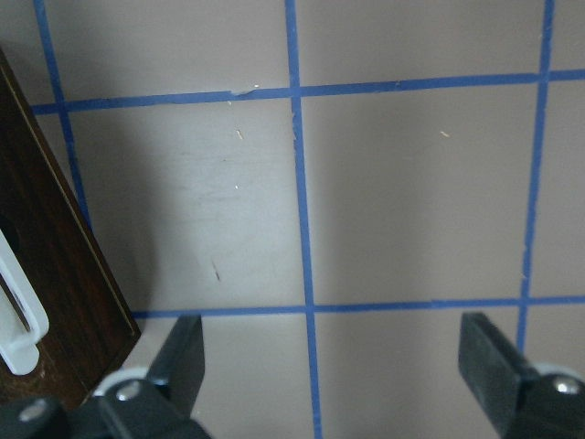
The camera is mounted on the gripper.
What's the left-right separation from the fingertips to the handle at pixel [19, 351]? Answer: 0.226 metres to the left
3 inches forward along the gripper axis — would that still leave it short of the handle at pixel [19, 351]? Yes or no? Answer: Yes
